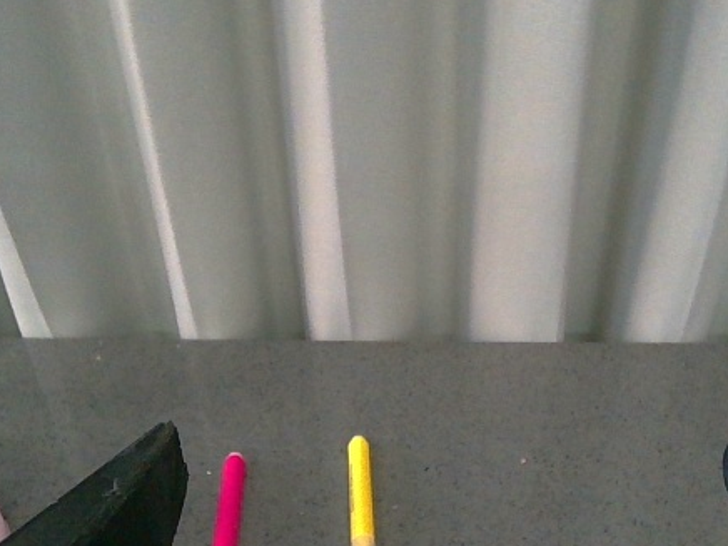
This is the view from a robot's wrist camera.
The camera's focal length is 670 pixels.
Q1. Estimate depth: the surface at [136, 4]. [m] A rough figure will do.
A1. 0.51 m.

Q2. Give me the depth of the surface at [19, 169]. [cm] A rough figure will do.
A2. 59 cm.

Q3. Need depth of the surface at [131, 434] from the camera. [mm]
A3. 542 mm.

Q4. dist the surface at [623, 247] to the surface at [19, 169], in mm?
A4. 552 mm.

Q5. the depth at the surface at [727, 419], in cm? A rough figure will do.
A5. 53 cm.

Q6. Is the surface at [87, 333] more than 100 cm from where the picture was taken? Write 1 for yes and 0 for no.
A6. 0

